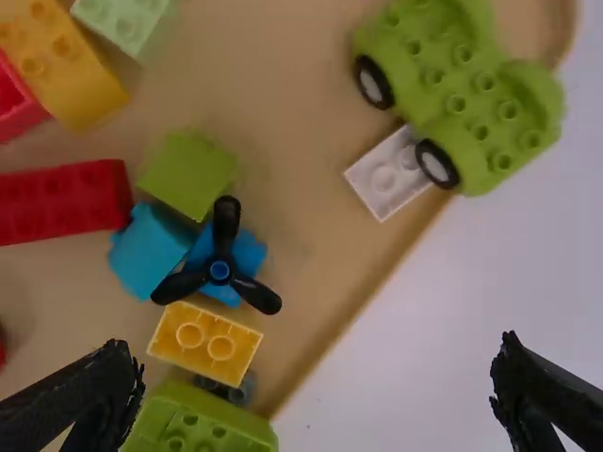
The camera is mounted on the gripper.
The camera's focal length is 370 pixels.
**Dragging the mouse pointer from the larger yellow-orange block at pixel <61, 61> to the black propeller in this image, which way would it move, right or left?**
Right.

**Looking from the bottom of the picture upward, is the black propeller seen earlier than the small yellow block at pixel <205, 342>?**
No.

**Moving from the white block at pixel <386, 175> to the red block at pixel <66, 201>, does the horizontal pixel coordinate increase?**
No.

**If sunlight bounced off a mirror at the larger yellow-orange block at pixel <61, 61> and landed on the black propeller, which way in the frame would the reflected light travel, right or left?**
Right.

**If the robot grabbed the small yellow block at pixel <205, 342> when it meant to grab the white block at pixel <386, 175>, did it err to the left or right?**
Left.

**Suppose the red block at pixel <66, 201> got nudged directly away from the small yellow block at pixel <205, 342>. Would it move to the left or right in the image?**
Left.

